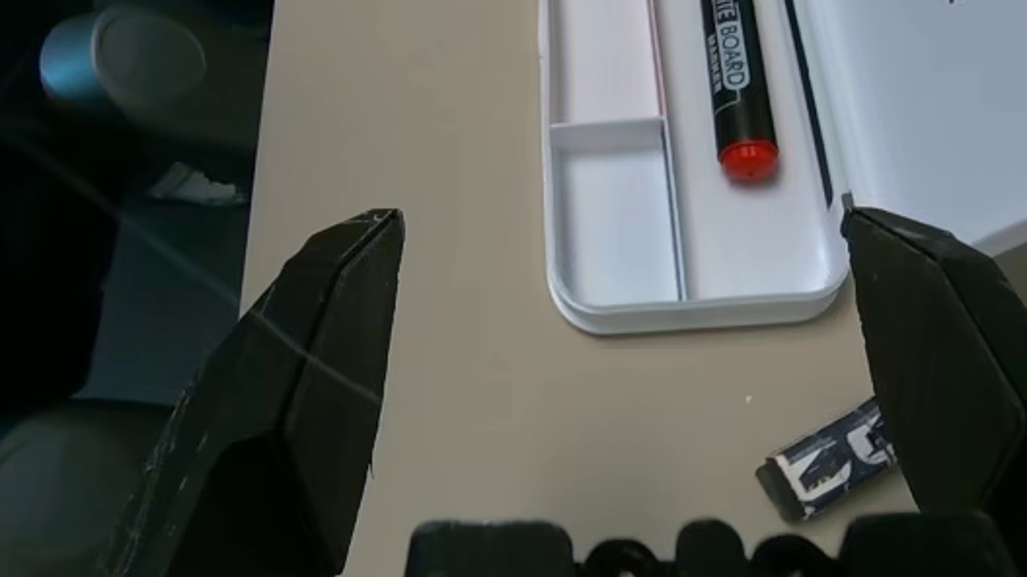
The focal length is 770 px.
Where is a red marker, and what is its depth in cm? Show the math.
Location: (733, 45)
Endpoints: (707, 31), (755, 23)
Span in the image = √((755 − 707)² + (31 − 23)²) = 49 px
True span ≈ 1.5 cm
Distance = focal length × true span / span in the image = 770 × 1.5 / 49 = 23.6 cm
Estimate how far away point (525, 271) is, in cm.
23.0
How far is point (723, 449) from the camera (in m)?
0.20
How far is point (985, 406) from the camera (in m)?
0.08
